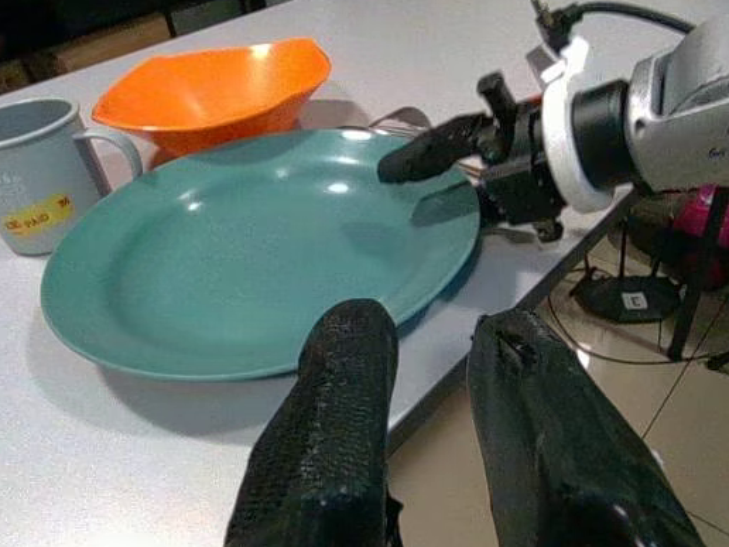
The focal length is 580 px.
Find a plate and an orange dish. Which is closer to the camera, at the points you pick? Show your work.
Plate: pixel (199, 273), depth ≈ 32.1 cm
Orange dish: pixel (249, 75), depth ≈ 48.8 cm
Comparison: 32.1 < 48.8
Closer to the camera: plate
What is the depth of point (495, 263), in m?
0.316
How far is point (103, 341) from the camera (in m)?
0.255
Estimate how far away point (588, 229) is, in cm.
33.7
